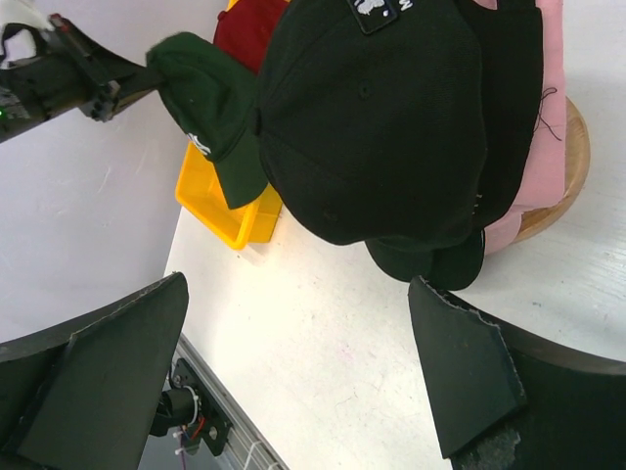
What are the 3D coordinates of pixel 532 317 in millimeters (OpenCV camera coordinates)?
(189, 66, 327)

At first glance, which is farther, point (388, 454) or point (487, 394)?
point (388, 454)

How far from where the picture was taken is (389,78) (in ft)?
0.547

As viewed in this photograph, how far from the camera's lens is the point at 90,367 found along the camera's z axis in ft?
0.281

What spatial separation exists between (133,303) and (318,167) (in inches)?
4.57

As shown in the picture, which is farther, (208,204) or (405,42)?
(208,204)

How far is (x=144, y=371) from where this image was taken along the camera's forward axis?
0.113 m

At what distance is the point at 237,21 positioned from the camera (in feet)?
1.747

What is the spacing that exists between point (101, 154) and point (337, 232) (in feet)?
2.231

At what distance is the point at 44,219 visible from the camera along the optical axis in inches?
27.86

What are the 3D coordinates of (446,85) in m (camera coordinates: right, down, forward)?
(0.055, -0.064, 0.156)

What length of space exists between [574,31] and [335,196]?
29.3 cm

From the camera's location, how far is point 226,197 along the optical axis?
0.553 m

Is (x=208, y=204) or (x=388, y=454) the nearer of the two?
(x=388, y=454)

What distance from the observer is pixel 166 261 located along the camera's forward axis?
0.899m

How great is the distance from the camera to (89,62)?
410 millimetres

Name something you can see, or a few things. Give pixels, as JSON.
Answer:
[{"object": "light wooden stand", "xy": [569, 180]}]

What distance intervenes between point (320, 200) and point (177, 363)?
0.658 m
